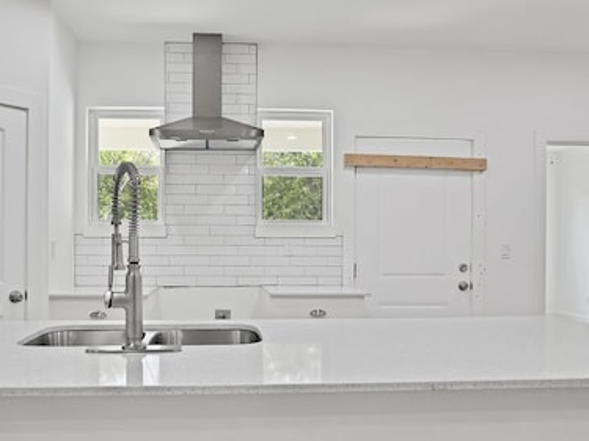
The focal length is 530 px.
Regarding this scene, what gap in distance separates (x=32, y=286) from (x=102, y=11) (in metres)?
1.90

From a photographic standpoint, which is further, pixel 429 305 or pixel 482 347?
pixel 429 305

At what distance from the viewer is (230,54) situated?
13.8 feet

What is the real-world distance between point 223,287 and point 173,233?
0.58 m

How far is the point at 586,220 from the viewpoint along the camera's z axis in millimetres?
6124

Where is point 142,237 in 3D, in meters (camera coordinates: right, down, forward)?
(-1.19, 0.14, 4.05)

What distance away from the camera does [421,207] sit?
14.7 feet

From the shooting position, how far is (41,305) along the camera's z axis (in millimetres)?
3177

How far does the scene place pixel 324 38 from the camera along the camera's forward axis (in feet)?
13.8

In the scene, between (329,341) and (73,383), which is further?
(329,341)

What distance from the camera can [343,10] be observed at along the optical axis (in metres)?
3.75

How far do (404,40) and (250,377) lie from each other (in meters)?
3.66

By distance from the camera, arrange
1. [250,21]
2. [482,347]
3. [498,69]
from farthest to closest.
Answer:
[498,69]
[250,21]
[482,347]

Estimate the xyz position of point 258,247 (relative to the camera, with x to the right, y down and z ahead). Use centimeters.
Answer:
(-29, 21, 418)

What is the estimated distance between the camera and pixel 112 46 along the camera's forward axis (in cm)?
408

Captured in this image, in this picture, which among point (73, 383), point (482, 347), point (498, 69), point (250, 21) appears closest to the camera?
point (73, 383)

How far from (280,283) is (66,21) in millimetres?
2464

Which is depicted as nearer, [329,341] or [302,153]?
[329,341]

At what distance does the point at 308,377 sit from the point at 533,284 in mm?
3818

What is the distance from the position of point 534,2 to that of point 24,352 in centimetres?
375

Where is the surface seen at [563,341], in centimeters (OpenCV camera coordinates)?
(86, 40, 181)

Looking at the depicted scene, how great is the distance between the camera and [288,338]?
175 centimetres

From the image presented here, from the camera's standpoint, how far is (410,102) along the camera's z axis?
14.7 ft
